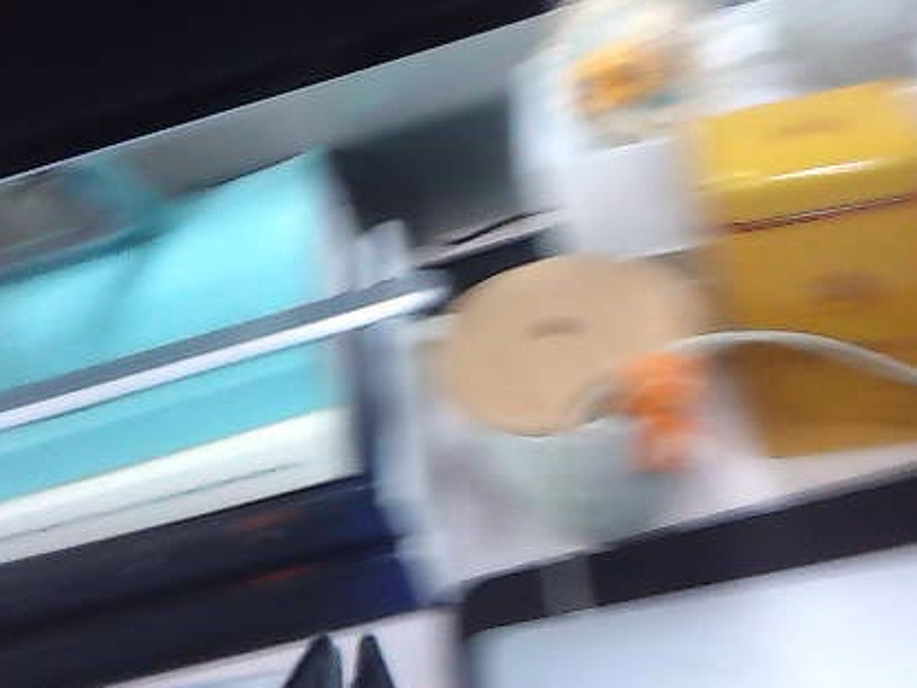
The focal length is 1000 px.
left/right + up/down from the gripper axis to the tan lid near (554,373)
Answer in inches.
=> right 1.7 in, down 6.0 in
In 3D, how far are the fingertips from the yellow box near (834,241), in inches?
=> 12.0 in
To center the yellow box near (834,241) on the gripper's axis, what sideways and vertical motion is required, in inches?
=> right 5.6 in, down 3.9 in
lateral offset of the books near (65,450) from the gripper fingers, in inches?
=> left 5.9 in
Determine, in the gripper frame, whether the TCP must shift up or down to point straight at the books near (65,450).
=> down
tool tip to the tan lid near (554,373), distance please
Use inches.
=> 11.2 in
